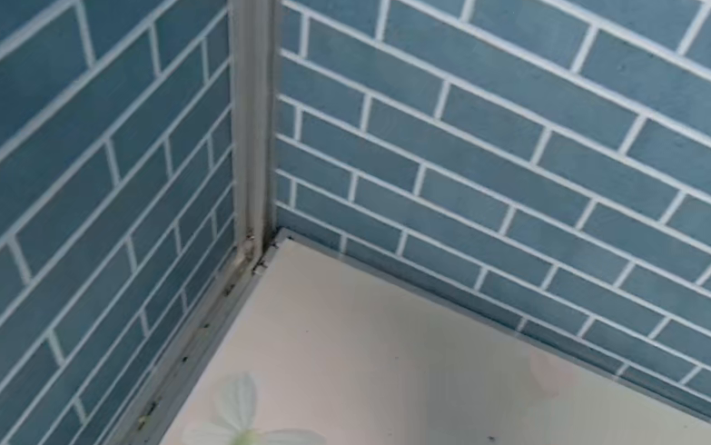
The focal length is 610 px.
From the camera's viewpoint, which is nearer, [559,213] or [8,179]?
[8,179]

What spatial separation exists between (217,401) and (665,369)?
0.479m

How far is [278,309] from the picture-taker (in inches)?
25.42

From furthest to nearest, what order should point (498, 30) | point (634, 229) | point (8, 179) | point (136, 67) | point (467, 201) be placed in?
point (467, 201) → point (634, 229) → point (498, 30) → point (136, 67) → point (8, 179)

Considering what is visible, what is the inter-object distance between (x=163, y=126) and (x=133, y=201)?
0.058 m

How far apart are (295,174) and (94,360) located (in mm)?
274

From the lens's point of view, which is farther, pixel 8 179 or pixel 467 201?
pixel 467 201

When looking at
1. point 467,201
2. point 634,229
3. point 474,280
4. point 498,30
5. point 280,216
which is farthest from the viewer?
point 280,216

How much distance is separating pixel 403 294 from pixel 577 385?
8.59 inches

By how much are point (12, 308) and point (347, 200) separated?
1.162 ft

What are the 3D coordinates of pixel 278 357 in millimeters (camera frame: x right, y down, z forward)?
(-75, 127, 605)

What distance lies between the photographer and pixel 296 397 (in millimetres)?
577

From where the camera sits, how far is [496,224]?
627 mm

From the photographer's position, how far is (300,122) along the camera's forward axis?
64.9cm

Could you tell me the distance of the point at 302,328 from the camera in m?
0.633

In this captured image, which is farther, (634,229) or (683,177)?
(634,229)

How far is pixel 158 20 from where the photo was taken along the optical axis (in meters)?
0.477

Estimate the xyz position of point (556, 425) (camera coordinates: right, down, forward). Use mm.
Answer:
(211, 199, 599)

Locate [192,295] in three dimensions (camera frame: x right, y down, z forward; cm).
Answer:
(-16.6, 7.7, 66.2)

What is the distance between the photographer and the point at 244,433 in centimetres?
54.1

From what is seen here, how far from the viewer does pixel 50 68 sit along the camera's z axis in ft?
1.270

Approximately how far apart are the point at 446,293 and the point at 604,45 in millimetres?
308

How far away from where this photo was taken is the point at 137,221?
1.693ft
